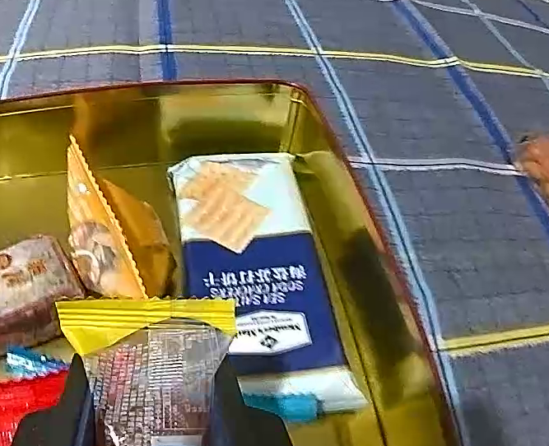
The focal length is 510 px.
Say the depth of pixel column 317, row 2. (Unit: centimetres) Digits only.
39.3
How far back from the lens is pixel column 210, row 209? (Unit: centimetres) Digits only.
20.7
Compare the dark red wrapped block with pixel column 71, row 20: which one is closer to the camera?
dark red wrapped block
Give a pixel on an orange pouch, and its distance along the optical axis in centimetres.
column 111, row 228, 16.0 centimetres
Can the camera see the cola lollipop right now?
No
